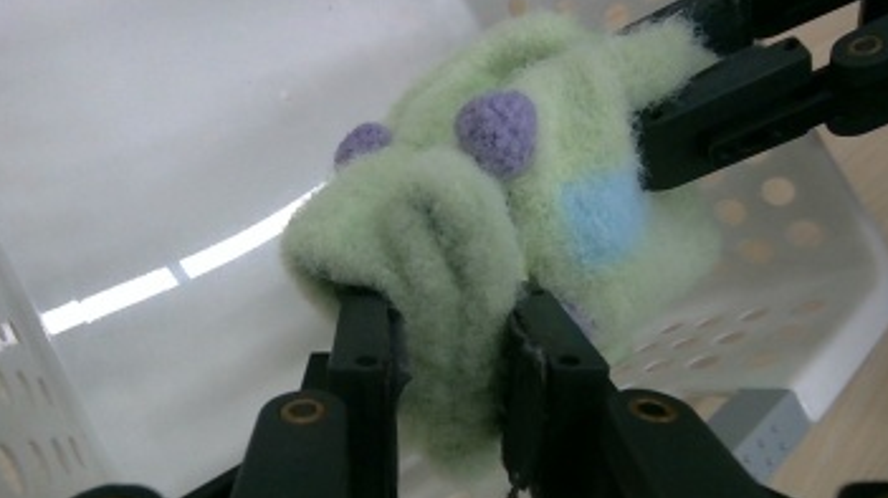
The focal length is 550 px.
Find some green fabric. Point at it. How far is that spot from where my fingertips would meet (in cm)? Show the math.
Where the fingertips would meet: pixel (446, 319), depth ≈ 11.4 cm
Green fabric: pixel (413, 228), depth ≈ 8.9 cm
Ahead = object depth - fingertip depth = 8.9 - 11.4 = -2.5 cm
Right of the fingertips ≈ -0.7 cm
Down from the fingertips ≈ -1.6 cm
Distance = sqrt(ahead^2 + right^2 + down^2) = sqrt((-2.5)^2 + (-0.7)^2 + (-1.6)^2) = 3.0 cm
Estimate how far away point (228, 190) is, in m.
0.173
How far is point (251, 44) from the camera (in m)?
0.189
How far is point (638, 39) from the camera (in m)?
0.123
